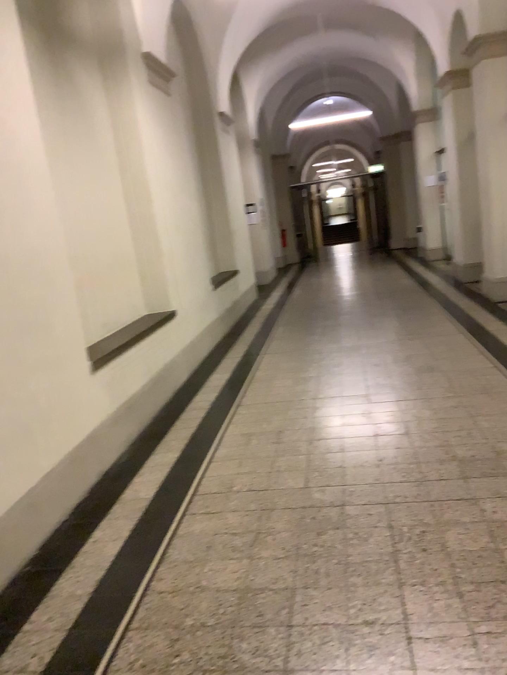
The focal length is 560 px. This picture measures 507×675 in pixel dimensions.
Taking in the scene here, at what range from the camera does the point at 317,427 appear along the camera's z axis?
3.76 meters

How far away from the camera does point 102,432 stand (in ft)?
11.5

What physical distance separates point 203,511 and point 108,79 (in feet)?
12.6

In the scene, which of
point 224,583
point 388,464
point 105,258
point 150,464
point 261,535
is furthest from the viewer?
point 105,258

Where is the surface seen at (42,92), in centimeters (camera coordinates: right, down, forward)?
(-121, -137, 323)

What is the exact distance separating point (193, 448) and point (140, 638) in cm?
170

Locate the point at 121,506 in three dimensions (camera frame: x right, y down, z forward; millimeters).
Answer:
(-707, 954, 3037)

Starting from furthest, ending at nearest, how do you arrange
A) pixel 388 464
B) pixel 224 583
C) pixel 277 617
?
pixel 388 464 > pixel 224 583 > pixel 277 617

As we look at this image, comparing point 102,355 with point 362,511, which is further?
point 102,355

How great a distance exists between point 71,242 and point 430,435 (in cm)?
259

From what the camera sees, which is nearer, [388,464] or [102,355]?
[388,464]

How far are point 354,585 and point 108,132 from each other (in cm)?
401

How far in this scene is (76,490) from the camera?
311 cm

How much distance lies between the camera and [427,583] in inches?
82.4

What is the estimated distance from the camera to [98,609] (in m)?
2.22

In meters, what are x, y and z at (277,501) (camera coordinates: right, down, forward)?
(0.13, 0.87, 2.86)

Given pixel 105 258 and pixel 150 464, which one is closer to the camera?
pixel 150 464

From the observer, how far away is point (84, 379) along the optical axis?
131 inches

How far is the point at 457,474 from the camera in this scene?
2.86 meters

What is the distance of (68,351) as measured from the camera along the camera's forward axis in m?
3.16

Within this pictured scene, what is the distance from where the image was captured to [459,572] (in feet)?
6.98

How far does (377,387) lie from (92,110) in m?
3.11

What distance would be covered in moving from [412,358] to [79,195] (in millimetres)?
3057
